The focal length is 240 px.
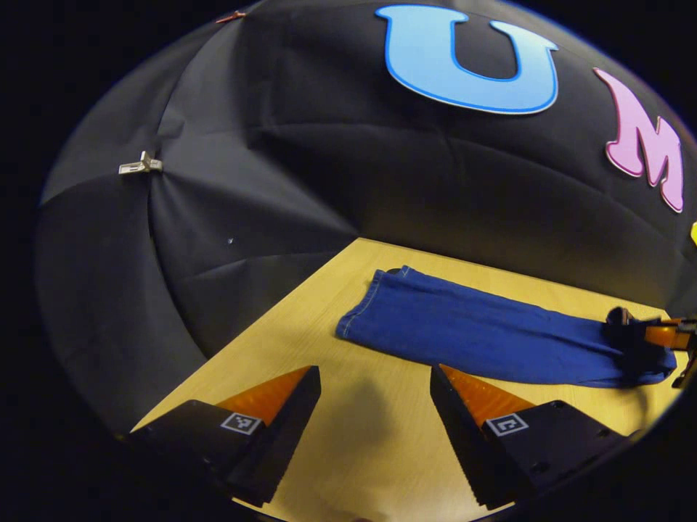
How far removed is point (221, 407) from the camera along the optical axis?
0.244 feet

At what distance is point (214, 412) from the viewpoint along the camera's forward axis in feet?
0.225

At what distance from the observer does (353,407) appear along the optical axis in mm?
187

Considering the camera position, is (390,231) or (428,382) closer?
(428,382)

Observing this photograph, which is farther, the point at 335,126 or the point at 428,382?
the point at 335,126

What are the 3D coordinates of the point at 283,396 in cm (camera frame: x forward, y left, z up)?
(10.0, 3.7, -8.1)

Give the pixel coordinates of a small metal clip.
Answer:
[140, 167]

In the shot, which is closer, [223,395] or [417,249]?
[223,395]

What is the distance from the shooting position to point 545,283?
396 millimetres

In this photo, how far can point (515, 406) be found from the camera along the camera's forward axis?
0.067 m

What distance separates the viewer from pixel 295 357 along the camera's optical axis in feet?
0.797

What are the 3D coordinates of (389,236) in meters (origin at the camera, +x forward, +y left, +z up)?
(0.535, -0.095, 0.065)

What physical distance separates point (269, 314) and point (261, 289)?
0.284 meters

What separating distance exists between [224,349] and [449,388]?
0.822 ft

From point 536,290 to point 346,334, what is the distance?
418 mm

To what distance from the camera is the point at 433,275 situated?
43.4 cm

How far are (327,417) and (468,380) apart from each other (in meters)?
0.146

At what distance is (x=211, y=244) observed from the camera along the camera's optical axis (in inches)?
19.21

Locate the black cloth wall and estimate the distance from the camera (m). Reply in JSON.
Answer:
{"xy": [320, 188], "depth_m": 0.482}
